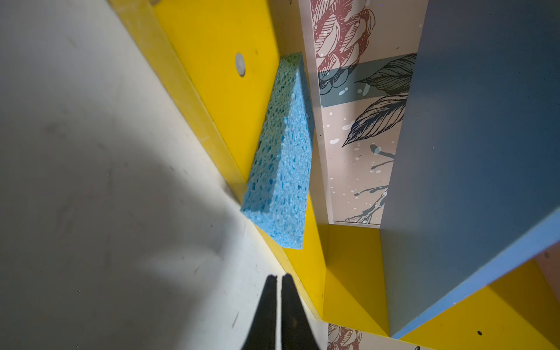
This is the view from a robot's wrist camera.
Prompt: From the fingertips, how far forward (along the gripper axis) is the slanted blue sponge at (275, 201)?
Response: 0.019 metres

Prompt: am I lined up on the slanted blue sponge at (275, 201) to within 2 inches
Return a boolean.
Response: true

